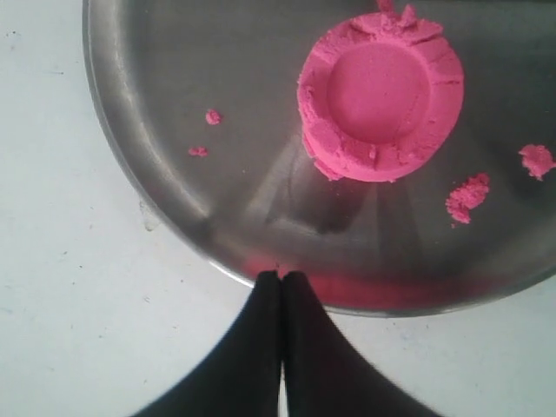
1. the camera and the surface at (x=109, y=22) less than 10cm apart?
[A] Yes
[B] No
B
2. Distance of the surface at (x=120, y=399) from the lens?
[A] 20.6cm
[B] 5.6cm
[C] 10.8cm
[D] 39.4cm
A
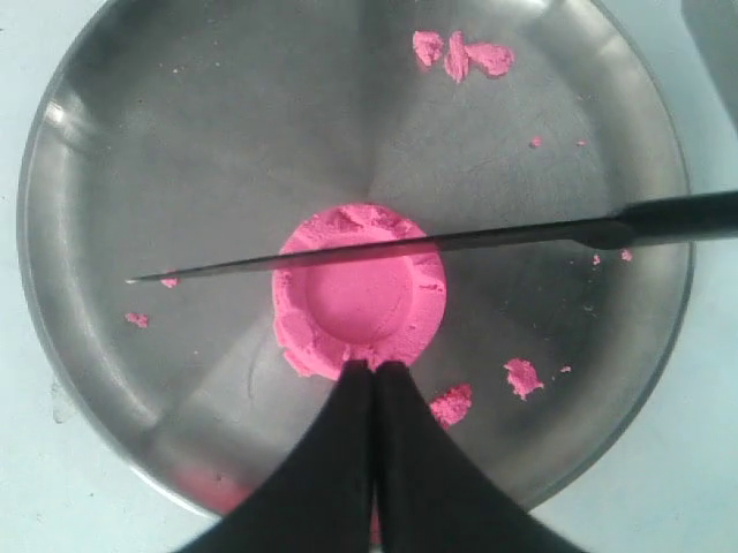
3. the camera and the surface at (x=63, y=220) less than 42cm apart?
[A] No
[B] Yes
B
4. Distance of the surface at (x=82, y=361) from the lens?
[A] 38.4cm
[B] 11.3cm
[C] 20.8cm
C
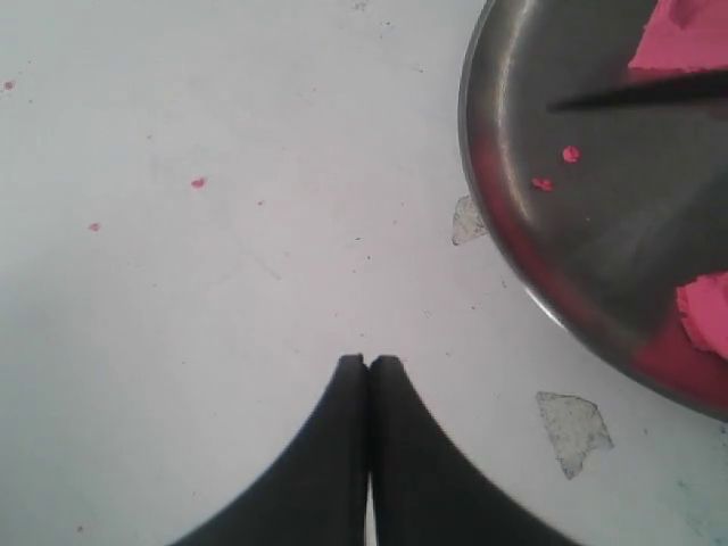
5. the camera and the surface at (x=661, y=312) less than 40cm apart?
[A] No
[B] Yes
B
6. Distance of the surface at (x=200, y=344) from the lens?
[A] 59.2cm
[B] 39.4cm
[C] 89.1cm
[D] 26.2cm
D
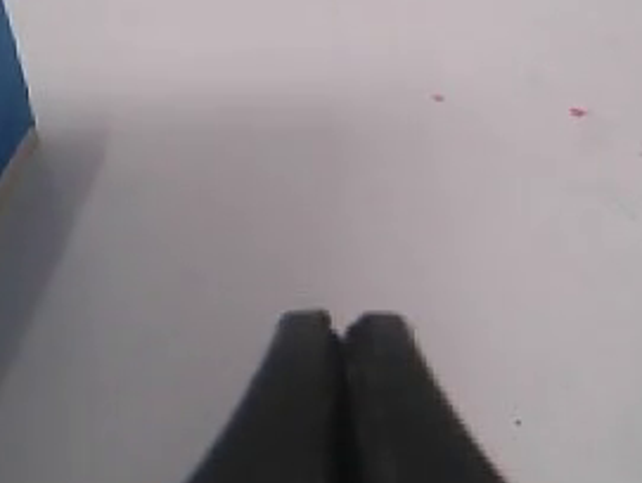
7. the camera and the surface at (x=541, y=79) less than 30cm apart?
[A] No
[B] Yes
A
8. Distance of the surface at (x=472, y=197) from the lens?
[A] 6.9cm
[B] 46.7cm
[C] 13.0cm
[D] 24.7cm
B
